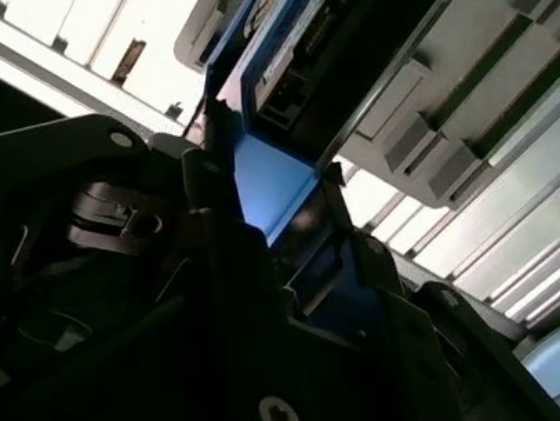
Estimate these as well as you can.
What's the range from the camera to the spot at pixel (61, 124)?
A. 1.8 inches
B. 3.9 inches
B
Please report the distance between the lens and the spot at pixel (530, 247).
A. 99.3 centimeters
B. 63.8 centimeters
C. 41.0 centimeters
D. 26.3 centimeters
C
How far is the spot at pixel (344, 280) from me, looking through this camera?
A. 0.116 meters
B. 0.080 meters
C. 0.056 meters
A
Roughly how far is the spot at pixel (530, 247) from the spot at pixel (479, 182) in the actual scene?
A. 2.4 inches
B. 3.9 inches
B
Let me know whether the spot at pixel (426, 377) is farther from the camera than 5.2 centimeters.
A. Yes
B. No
A
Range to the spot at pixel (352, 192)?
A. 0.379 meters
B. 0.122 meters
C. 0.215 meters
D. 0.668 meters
A
